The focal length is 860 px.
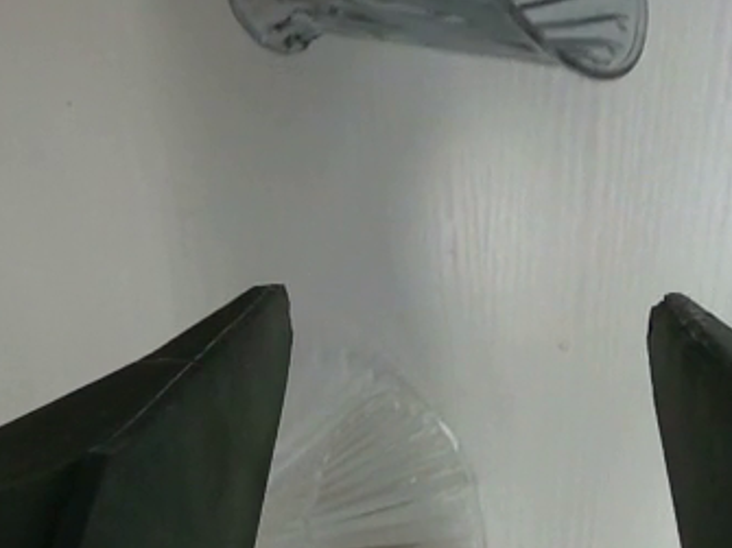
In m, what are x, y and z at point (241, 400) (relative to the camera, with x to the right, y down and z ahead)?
(-0.017, 0.018, 0.125)

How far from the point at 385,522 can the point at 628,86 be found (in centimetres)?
18.0

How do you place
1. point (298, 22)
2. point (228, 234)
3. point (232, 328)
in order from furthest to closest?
point (228, 234) > point (298, 22) > point (232, 328)

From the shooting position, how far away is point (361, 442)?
1.004ft

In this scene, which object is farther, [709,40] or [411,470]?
[411,470]

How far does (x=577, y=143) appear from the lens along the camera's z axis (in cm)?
25.3

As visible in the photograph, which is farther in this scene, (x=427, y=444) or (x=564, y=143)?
(x=427, y=444)

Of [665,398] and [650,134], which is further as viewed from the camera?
[650,134]

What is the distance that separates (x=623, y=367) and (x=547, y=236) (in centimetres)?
5.7

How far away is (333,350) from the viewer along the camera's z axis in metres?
0.29

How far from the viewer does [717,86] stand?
243 mm

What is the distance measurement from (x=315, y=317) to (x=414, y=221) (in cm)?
4.7

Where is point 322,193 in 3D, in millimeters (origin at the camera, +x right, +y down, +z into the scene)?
(-13, -25, 266)

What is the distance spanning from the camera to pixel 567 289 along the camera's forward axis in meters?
0.28

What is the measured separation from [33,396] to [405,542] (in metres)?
0.14

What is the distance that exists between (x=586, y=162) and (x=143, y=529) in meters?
0.20

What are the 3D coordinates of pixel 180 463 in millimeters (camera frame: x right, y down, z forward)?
(-21, 21, 102)

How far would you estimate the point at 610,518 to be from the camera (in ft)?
1.04

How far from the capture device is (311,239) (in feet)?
0.90

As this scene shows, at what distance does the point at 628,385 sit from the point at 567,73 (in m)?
0.11

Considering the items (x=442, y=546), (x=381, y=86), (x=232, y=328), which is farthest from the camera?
(x=442, y=546)

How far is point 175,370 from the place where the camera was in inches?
4.32

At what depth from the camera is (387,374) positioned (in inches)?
11.55
